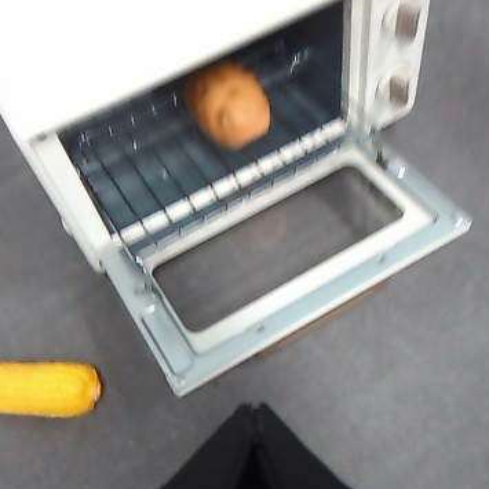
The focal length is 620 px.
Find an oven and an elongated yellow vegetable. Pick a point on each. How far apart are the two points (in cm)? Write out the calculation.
Oven: pixel (225, 248), depth ≈ 61.0 cm
Elongated yellow vegetable: pixel (8, 387), depth ≈ 51.7 cm
Difference across the image ≈ 21.3 cm
Depth difference = 61.0 − 51.7 = 9.3 cm
Total distance = √(difference across the image² + depth difference²) = √(21.3² + 9.3²) = 23.2 cm
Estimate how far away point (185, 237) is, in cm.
57.4
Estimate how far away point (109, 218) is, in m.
0.550
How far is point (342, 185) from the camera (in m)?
0.633
